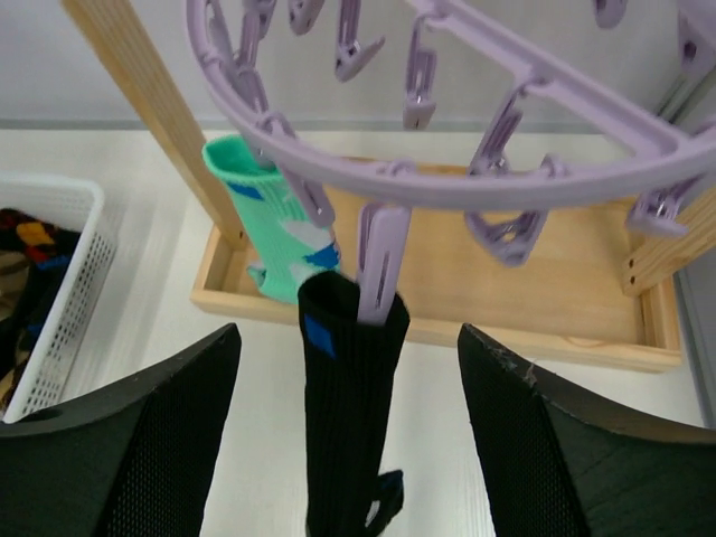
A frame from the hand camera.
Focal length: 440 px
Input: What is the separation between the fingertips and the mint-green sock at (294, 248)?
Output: 191 millimeters
